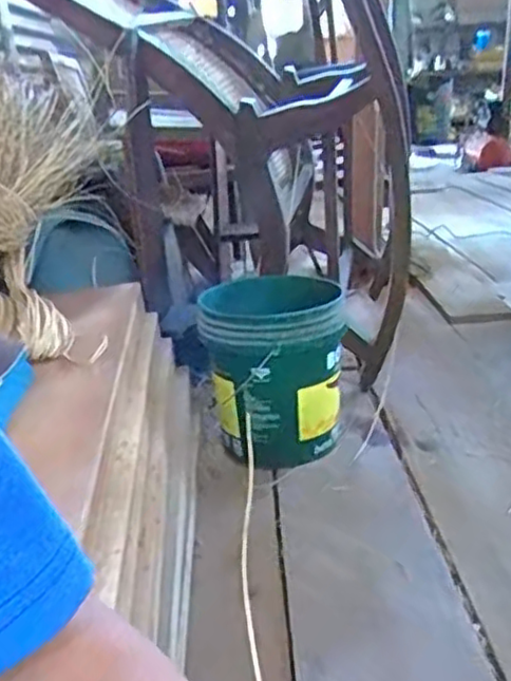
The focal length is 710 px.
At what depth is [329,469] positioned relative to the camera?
1.391m

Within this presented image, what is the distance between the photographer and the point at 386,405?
1.694 metres

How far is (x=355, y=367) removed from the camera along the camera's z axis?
5.875 feet

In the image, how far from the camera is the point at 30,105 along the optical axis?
1.743m

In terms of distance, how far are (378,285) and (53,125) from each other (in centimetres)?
111.5

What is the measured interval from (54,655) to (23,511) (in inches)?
2.29

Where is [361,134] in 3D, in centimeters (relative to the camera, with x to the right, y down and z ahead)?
(29.6, -57.2, 198.5)

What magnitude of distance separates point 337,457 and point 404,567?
40.3 centimetres

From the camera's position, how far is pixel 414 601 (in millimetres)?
1033

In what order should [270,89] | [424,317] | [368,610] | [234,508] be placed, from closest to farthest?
[368,610] < [234,508] < [270,89] < [424,317]

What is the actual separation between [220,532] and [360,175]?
1.162m

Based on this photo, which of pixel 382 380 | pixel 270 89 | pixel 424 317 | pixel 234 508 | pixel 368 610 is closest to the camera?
pixel 368 610

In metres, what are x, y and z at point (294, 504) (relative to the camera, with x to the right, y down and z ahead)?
(0.072, 0.306, 1.311)

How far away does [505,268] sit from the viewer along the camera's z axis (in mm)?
2609

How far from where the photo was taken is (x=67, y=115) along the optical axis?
1681 mm

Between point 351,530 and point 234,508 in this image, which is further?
point 234,508

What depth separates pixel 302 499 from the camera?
1318mm

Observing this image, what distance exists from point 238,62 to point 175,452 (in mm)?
1221

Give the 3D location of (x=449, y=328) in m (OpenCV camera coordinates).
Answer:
(0.596, -0.035, 2.161)

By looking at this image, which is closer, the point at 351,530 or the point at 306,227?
the point at 351,530

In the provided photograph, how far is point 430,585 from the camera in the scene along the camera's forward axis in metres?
1.059

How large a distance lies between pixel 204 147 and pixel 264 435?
1160 millimetres
